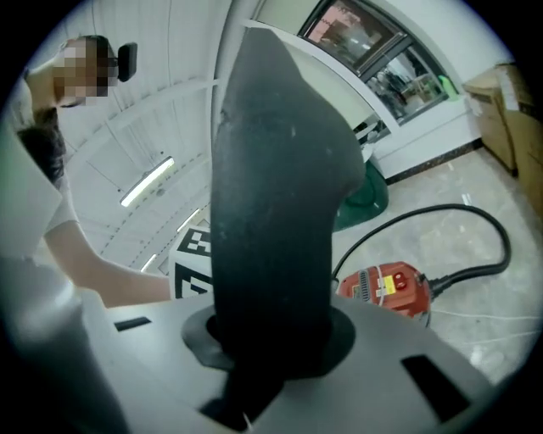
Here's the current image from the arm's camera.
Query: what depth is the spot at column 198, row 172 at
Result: 127.5 in
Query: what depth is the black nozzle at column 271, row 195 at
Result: 2.3 in
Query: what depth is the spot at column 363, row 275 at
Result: 13.1 in
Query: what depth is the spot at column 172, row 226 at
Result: 159.4 in
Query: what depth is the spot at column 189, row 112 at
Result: 61.5 in
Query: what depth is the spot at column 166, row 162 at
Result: 65.1 in
